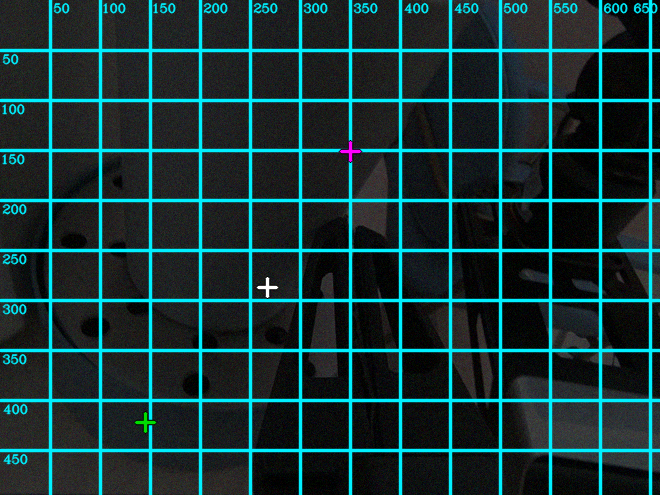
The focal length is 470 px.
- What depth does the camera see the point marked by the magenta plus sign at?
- Relative to the camera, the point marked by the magenta plus sign sits at a depth of 110 mm.
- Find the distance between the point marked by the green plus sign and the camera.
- The distance from the camera to the point marked by the green plus sign is 147 mm.
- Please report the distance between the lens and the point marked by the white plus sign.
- The point marked by the white plus sign lies at roughly 142 mm from the camera.
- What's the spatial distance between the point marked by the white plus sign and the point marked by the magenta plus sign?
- The straight-line distance between the point marked by the white plus sign and the point marked by the magenta plus sign is 53 mm.
